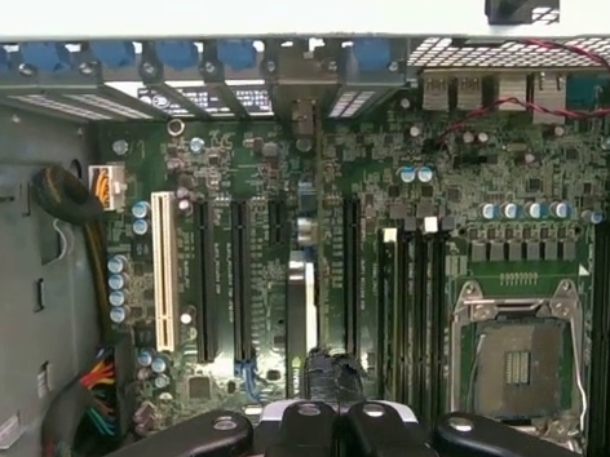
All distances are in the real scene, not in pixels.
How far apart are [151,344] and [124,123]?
0.403ft

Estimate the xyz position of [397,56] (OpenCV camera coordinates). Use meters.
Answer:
(0.031, -0.058, 0.168)

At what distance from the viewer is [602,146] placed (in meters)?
0.282

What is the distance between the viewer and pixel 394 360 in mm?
290

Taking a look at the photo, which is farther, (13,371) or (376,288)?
(376,288)

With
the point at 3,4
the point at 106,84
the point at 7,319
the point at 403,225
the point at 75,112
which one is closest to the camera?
the point at 3,4

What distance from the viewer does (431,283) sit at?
28.7 centimetres

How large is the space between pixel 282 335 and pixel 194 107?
13.4cm

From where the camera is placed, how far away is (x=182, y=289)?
0.935 ft

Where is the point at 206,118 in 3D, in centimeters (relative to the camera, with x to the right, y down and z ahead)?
(-5.3, -5.9, 27.2)

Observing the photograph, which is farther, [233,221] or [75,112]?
[233,221]

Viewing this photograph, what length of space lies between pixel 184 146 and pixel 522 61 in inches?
6.92

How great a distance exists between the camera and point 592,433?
0.297 meters

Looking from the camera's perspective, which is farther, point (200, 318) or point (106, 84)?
point (200, 318)

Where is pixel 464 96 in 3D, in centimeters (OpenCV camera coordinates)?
(8.3, -6.9, 26.3)

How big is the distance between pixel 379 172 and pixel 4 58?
18.4cm

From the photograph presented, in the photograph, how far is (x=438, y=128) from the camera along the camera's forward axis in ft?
0.911

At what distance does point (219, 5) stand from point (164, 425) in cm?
24.3

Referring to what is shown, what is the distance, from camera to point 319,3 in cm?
12.7

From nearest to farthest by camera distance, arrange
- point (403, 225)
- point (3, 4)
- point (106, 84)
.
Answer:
point (3, 4), point (106, 84), point (403, 225)

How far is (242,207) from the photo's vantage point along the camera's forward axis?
10.96 inches

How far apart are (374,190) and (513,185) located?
7.9cm

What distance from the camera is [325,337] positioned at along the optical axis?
28.8 cm
